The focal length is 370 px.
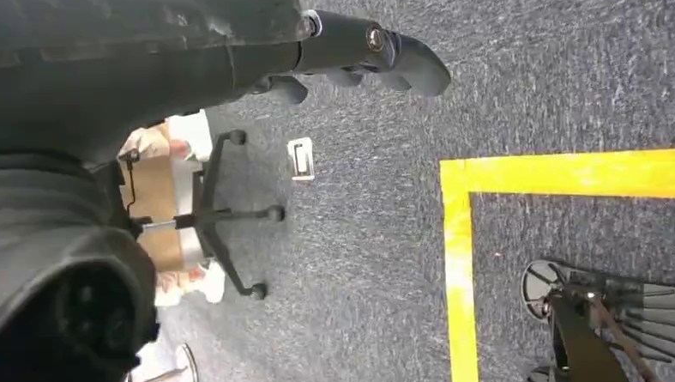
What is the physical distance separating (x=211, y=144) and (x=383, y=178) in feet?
3.33

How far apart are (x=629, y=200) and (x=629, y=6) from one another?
0.743 feet

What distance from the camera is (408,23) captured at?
0.67m

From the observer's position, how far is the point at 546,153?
1.660ft

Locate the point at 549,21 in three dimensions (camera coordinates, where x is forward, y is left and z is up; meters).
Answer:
(0.489, -0.285, 0.227)

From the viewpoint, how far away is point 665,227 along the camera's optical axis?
1.334ft

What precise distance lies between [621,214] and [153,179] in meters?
1.45

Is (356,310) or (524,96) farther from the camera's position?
(356,310)

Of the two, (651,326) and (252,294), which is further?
(252,294)

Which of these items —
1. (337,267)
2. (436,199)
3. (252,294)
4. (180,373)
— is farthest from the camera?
(180,373)

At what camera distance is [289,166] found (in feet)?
3.49

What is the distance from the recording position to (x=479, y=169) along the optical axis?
593 millimetres

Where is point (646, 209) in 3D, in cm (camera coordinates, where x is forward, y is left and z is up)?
(42.0, -35.9, -2.2)

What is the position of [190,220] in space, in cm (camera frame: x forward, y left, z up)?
(140.5, 54.7, -10.9)

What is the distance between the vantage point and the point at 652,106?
410mm

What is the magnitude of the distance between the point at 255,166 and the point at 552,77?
0.94 meters

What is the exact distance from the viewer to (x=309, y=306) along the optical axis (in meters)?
1.04

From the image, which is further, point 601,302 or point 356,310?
point 356,310

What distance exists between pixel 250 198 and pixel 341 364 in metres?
0.61

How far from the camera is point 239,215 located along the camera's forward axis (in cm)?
132.2

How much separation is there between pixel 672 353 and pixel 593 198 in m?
0.19

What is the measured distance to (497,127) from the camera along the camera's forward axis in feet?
1.84

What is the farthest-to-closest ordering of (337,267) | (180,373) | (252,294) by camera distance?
1. (180,373)
2. (252,294)
3. (337,267)
